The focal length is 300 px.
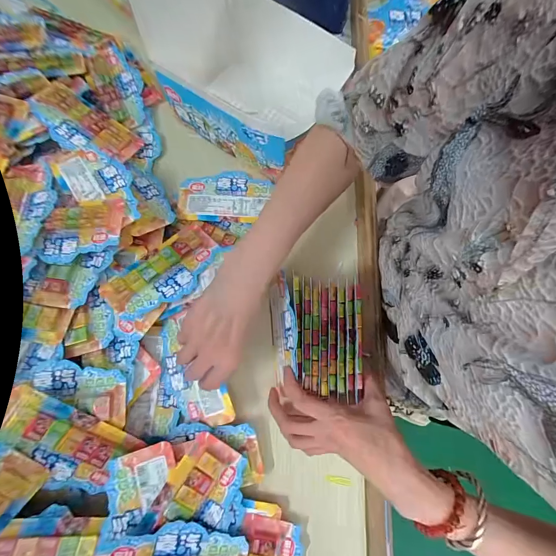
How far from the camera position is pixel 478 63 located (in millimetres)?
199

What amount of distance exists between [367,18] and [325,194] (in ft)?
1.432

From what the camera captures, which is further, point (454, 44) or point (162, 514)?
point (162, 514)

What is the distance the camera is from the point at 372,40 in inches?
20.71

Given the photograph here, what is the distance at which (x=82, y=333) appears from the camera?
0.355 m

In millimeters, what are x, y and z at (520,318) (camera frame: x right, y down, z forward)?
(138, 23, 172)

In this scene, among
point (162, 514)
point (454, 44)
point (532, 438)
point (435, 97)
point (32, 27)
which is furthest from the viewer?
point (32, 27)

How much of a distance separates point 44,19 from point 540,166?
699 millimetres

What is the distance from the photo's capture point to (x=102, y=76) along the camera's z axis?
1.507ft

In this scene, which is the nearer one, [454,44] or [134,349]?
[454,44]

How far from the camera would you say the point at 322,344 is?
0.355 m

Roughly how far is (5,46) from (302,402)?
65.4cm

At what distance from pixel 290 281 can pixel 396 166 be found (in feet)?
0.543

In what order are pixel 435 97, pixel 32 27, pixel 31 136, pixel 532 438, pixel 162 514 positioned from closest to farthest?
pixel 532 438
pixel 435 97
pixel 162 514
pixel 31 136
pixel 32 27

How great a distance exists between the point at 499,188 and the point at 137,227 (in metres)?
0.363

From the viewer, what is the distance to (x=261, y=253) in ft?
1.012

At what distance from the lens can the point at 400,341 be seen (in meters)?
0.328

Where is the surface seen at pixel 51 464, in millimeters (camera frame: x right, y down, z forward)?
(-231, 190, 309)

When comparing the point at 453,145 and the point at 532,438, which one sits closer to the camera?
the point at 532,438

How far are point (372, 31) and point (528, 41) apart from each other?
18.23 inches

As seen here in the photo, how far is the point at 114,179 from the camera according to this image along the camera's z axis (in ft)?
1.267

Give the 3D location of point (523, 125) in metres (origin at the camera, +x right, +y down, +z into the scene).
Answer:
(0.150, -0.093, 0.185)

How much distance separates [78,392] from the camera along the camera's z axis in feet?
1.086
